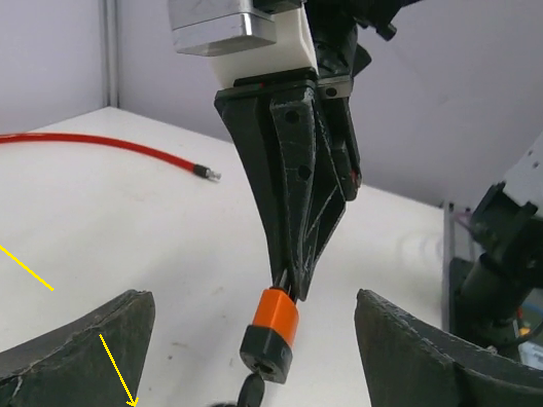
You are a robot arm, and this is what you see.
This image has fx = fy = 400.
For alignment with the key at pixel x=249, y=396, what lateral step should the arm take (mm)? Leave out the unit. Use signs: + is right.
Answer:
-1
